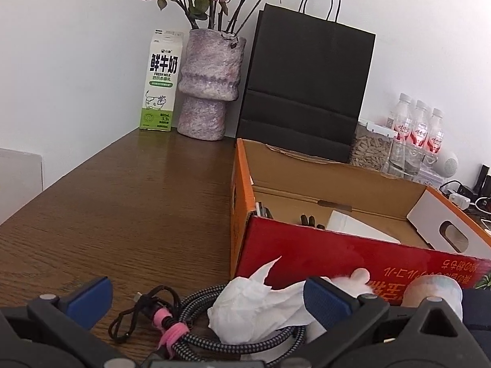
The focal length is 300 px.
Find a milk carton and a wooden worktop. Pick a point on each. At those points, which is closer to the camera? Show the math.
Milk carton: at (160, 82), depth ~ 61.7 cm
Wooden worktop: at (131, 197), depth ~ 35.0 cm
Compare the depths: 35.0 < 61.7
Closer to the camera: wooden worktop
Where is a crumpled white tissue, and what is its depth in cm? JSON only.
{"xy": [251, 313], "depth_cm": 15.4}
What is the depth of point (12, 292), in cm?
18.1
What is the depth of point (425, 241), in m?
0.37
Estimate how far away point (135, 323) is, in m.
0.17
